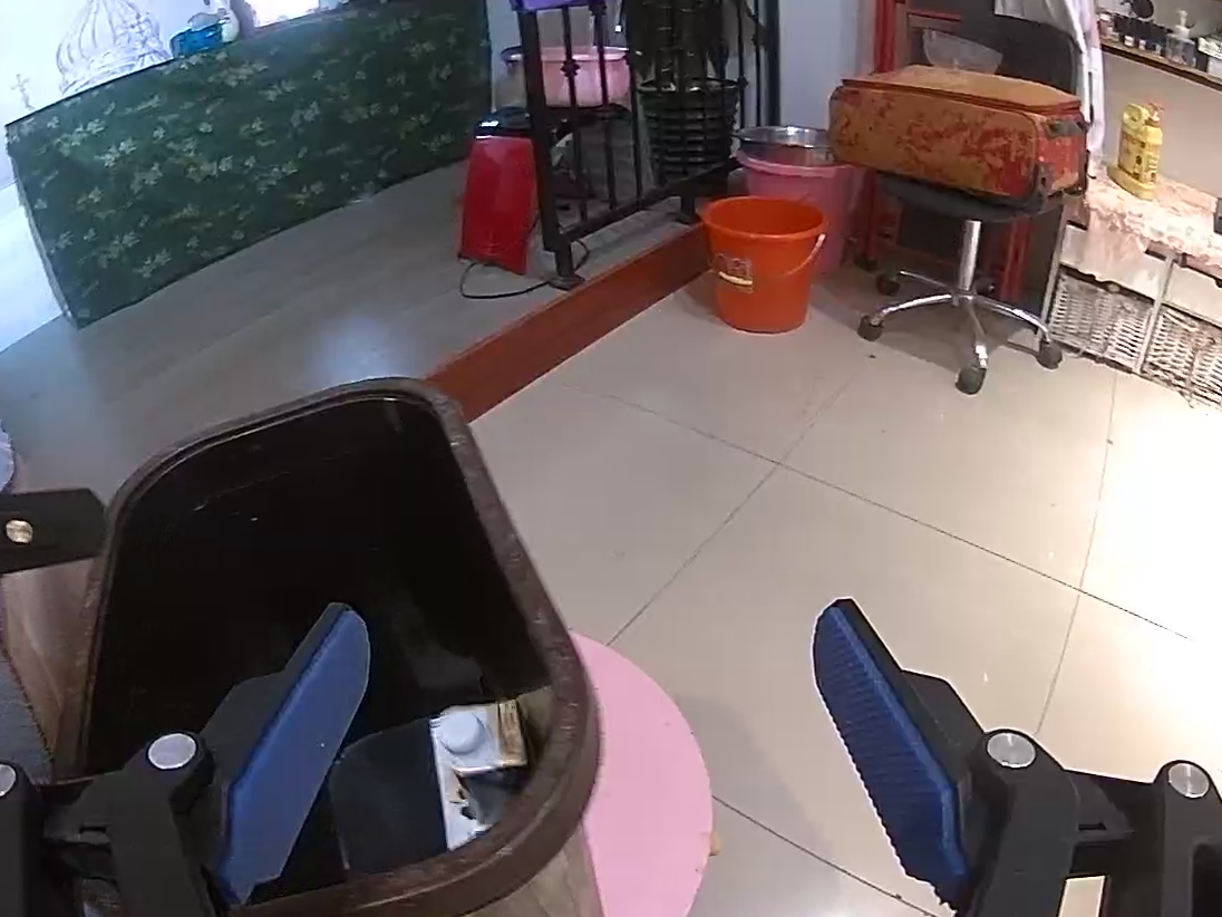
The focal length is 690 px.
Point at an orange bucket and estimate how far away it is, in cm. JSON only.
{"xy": [760, 261], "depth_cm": 143.0}
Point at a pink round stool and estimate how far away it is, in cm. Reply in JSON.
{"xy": [649, 785], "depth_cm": 44.6}
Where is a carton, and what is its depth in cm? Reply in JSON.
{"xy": [471, 735], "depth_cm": 36.7}
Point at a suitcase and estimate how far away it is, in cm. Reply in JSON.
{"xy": [961, 138], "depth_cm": 105.6}
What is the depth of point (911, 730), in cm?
7.5
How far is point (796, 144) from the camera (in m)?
1.659
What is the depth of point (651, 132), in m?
1.696
